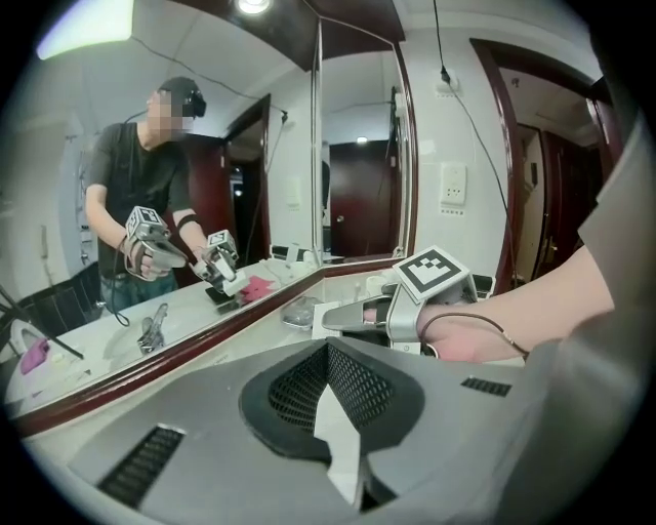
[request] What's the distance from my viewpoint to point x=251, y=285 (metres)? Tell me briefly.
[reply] I'd estimate 0.624 m.
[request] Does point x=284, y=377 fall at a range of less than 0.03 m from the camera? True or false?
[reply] false
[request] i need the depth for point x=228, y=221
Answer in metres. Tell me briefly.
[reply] Its depth is about 1.367 m.
